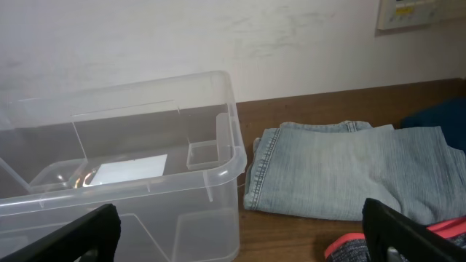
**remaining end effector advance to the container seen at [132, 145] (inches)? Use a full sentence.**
Depth-wise, along the approach, the container seen at [132, 145] lies in front of the fingers by 13.3 inches.

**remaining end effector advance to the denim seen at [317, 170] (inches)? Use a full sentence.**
Depth-wise, along the approach, the denim seen at [317, 170] lies in front of the fingers by 7.4 inches.

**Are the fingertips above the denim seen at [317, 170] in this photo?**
No.

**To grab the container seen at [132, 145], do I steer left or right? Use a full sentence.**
Compared with the jaws, the container seen at [132, 145] is off to the left.

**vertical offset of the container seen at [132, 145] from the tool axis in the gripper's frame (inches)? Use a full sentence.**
For the arm to point straight at the container seen at [132, 145], its up/down shift in the end effector's frame is 6.0 inches down.

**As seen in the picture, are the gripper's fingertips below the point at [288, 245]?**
No.

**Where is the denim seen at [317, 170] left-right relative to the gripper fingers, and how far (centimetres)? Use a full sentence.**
Laterally, the denim seen at [317, 170] lies away from the gripper tips by 11.2 centimetres to the right.

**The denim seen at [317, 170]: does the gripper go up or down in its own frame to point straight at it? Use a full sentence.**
In the gripper frame, pointing straight at the denim seen at [317, 170] requires the gripper to move down.

